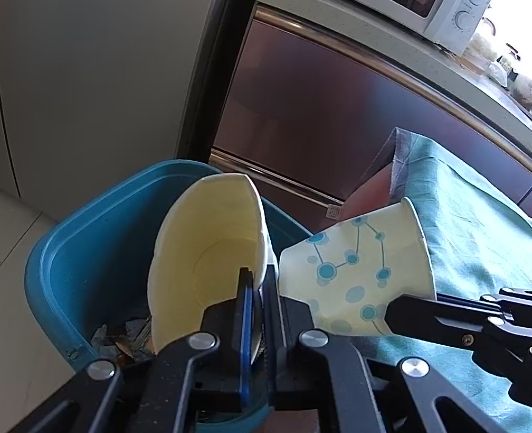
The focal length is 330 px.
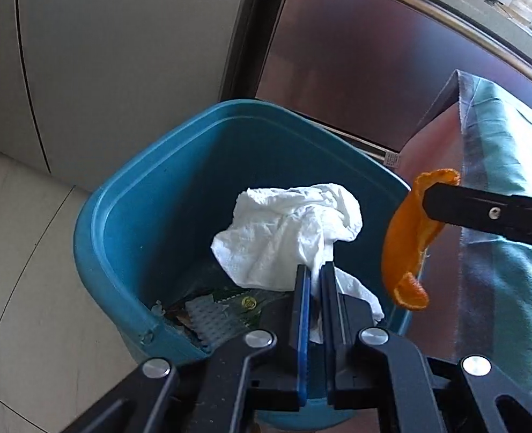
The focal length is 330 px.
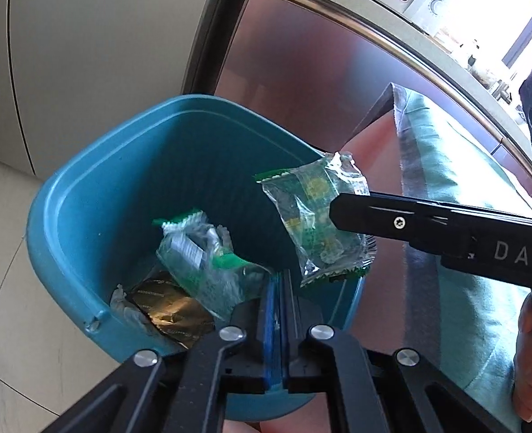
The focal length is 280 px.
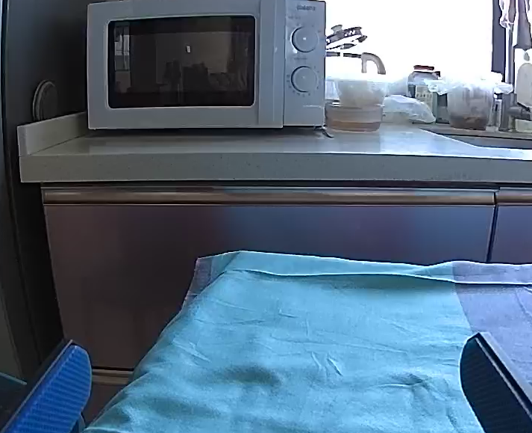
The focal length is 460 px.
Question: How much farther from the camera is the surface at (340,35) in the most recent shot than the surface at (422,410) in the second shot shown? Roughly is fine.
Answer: 1.04 m

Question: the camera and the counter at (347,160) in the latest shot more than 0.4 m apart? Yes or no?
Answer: yes

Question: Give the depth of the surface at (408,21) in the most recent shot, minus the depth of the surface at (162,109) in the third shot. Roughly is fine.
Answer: 1.04 m

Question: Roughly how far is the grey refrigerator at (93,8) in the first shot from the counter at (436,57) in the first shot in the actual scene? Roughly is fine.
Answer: approximately 0.61 m

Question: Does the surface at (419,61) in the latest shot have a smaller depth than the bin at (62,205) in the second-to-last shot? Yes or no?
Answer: no

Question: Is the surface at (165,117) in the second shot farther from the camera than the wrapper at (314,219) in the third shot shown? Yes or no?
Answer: yes

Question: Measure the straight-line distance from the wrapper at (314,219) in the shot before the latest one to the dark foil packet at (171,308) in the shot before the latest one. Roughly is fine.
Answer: approximately 0.19 m

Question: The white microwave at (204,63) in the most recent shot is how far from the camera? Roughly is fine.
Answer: approximately 0.79 m

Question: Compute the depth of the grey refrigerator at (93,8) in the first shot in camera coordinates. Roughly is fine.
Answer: approximately 0.40 m

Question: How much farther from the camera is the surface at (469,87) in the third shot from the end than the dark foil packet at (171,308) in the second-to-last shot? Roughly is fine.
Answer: 0.06 m

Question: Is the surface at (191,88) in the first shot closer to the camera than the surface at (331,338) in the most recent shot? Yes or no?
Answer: no

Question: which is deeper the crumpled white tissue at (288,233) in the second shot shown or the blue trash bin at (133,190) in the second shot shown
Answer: the blue trash bin

